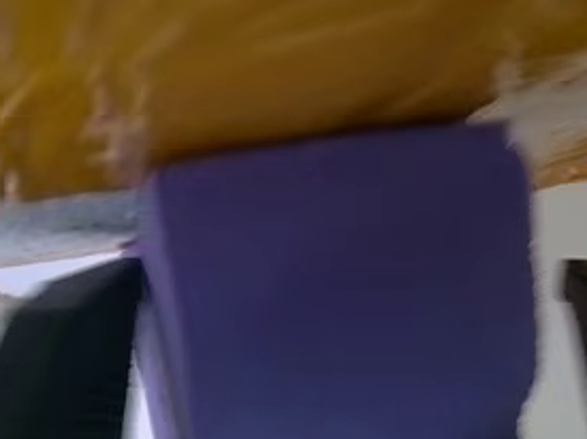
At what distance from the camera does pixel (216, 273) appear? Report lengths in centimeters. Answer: 7.5 centimeters.
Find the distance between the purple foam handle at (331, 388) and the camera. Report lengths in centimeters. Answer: 7.8 centimeters.
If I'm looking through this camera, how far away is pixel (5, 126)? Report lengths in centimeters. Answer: 6.9 centimeters.
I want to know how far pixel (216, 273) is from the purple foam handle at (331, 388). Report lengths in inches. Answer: 0.6 inches.
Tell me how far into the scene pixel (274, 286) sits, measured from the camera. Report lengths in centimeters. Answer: 7.5 centimeters.
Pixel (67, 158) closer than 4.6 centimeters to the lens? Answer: No.
